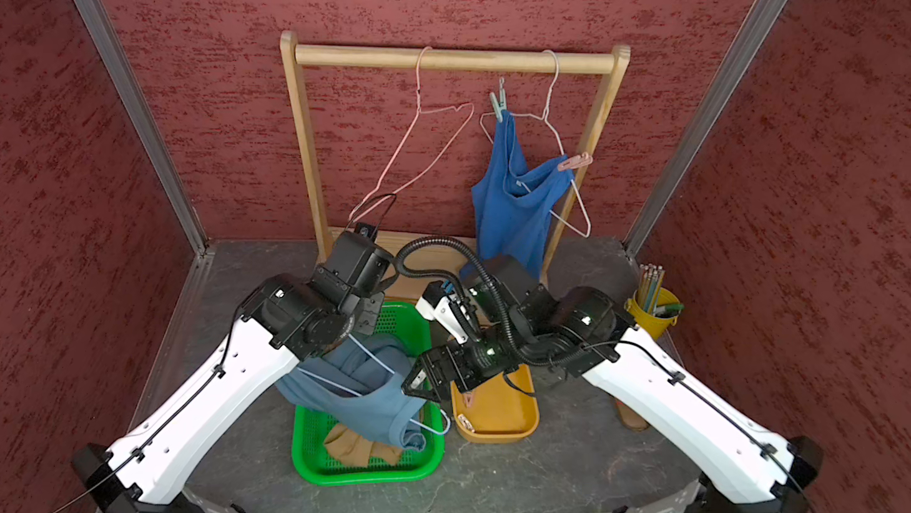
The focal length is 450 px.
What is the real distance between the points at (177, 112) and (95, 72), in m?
0.161
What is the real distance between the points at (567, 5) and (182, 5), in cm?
69.3
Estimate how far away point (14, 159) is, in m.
0.662
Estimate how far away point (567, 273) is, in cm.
117.1
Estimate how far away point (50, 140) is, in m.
0.735
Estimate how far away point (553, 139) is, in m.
0.770
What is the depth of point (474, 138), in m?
1.008
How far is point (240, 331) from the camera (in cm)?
44.9
